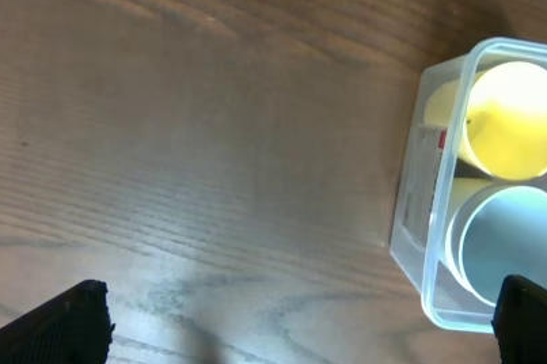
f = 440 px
The gripper must shift which way to line up with the yellow cup at pixel 517,114, left or right?
right
how far till the fingertips are even with the yellow cup at pixel 517,114
In centimeters, please. Leave out the unit.
22.7
